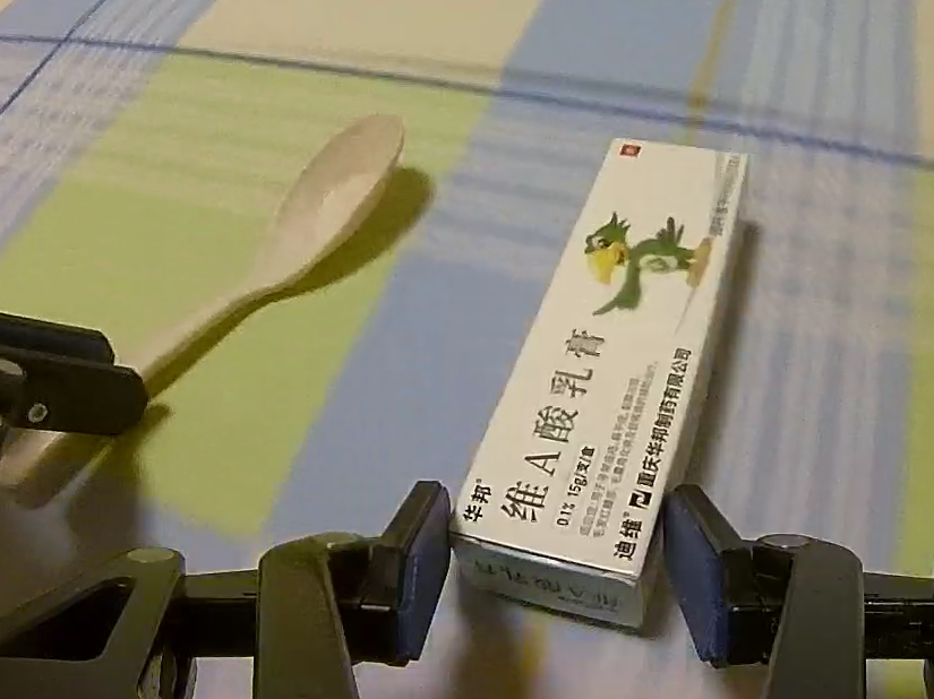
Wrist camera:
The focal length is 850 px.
Sliding the spoon at pixel (305, 243) over to the white medicine box at pixel (617, 356) would move it in the image in this vertical direction: down.
the spoon at pixel (305, 243) is the destination; in depth from the camera, the white medicine box at pixel (617, 356) goes farther
from the camera's view, the spoon at pixel (305, 243) is, relative to the white medicine box at pixel (617, 356), on the left.
